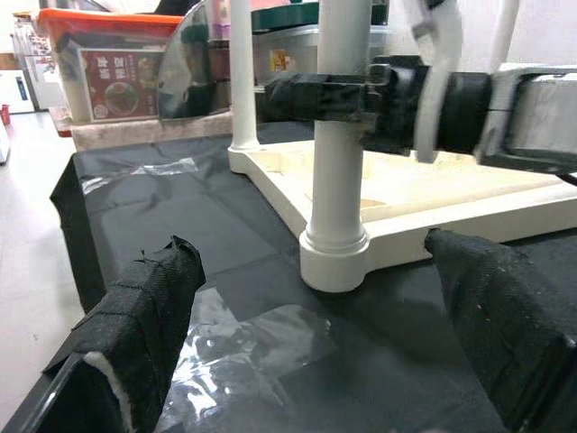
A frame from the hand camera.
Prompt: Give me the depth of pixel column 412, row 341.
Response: 24 centimeters from the camera.

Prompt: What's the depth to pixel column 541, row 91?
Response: It's about 17 centimeters away.

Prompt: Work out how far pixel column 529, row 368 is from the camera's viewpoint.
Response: Maybe 6 centimeters.

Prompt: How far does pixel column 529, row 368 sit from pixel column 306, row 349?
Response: I get 19 centimeters.

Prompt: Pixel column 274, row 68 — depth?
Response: Its depth is about 105 centimeters.

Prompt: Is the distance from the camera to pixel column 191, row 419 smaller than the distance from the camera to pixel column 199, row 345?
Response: yep

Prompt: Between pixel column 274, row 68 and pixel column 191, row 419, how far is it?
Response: My estimate is 101 centimeters.

